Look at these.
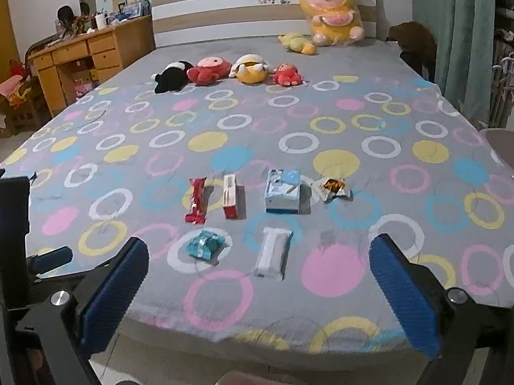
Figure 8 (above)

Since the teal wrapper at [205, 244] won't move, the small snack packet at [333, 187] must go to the left in the image to meet it.
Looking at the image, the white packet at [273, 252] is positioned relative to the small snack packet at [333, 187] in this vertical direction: down.
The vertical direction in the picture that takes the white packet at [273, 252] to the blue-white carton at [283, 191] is up.
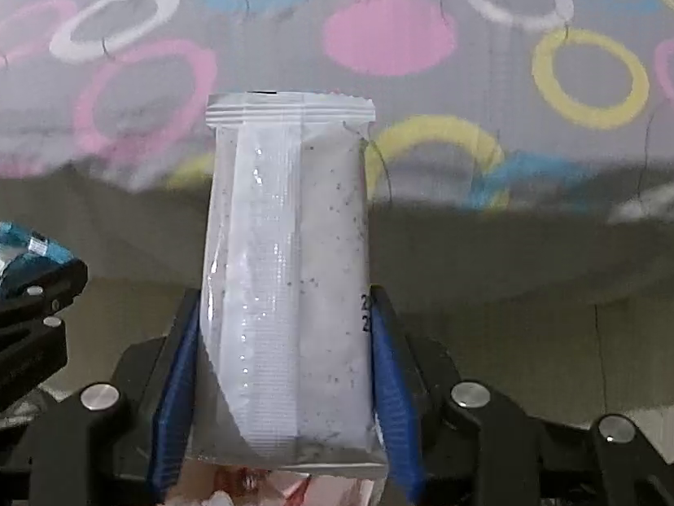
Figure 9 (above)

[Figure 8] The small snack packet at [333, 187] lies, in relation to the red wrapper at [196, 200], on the right side of it in the image.
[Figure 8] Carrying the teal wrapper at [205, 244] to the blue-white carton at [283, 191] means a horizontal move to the right in the frame.
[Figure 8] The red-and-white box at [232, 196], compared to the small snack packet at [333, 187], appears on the left side in the image.
